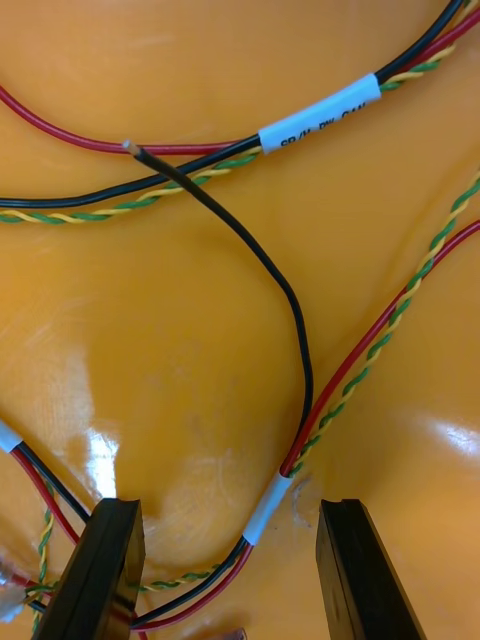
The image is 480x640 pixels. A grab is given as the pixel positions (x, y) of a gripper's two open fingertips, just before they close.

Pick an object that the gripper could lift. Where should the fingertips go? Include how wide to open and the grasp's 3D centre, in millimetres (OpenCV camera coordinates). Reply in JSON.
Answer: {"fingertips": [[154, 236], [217, 129]], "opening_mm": 24, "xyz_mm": [-9, -26, 77]}

